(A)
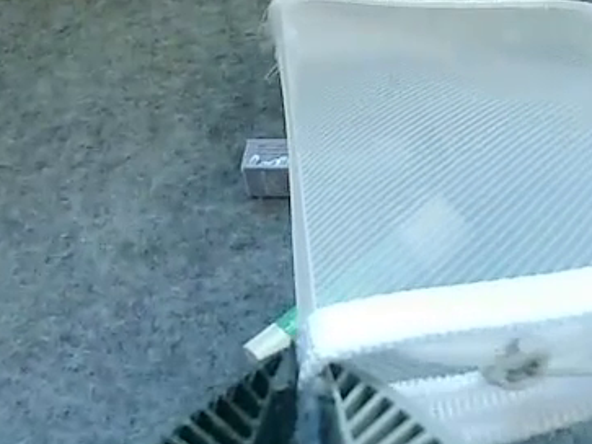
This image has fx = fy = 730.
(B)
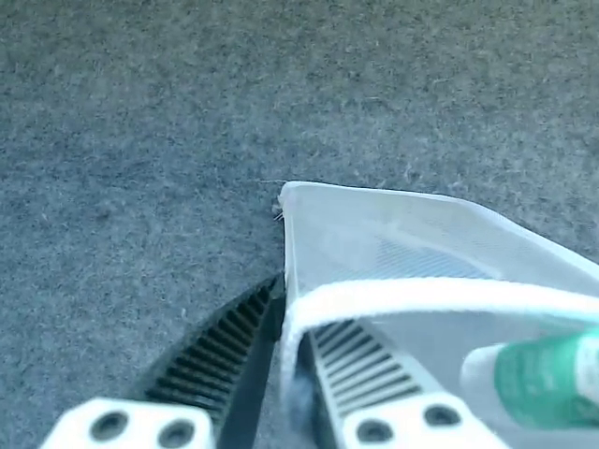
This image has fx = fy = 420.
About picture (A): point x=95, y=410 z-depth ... 23.0 centimetres
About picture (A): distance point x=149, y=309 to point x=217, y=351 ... 3.1 centimetres
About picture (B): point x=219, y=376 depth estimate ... 9.2 centimetres
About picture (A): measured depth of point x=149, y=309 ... 25.2 centimetres
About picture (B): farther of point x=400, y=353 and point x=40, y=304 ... Point x=40, y=304
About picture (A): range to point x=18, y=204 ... 28.9 centimetres
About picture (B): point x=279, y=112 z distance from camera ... 30.8 centimetres
